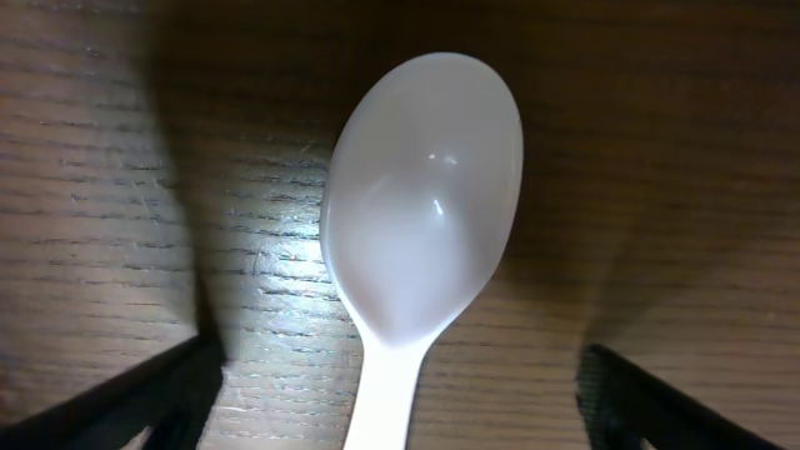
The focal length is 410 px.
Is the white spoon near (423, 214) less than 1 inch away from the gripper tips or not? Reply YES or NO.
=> NO.
